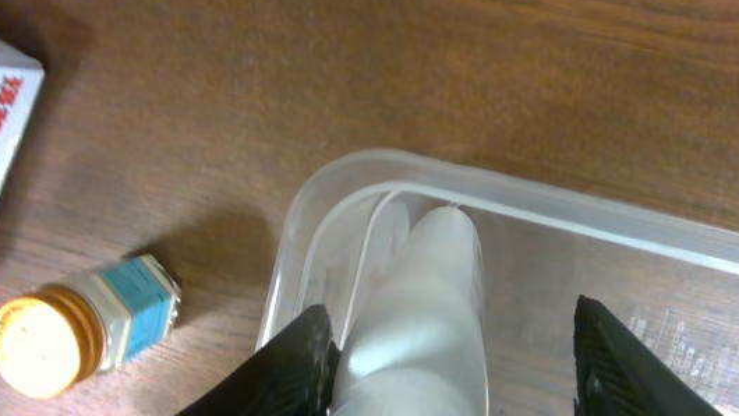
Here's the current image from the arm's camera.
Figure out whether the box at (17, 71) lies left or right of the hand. left
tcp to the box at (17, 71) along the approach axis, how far 4.8 in
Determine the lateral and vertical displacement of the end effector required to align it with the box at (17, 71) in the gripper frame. left 7.2 in / up 1.0 in
